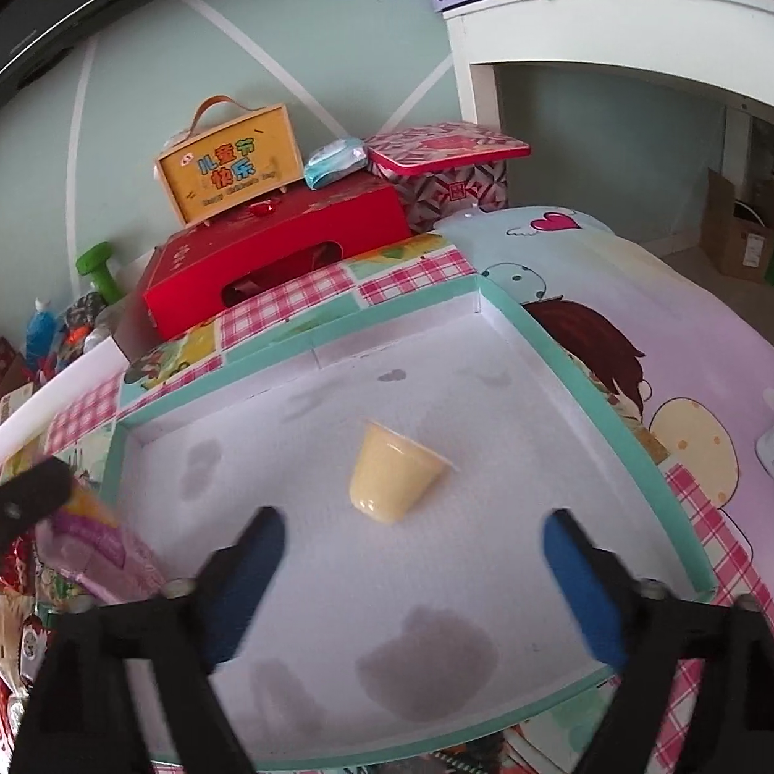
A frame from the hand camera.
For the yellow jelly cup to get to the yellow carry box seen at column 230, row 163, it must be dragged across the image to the left.
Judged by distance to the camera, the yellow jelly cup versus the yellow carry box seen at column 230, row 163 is closer.
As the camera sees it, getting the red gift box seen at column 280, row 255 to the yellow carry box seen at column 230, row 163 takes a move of 11 centimeters left, 17 centimeters up and 2 centimeters forward.
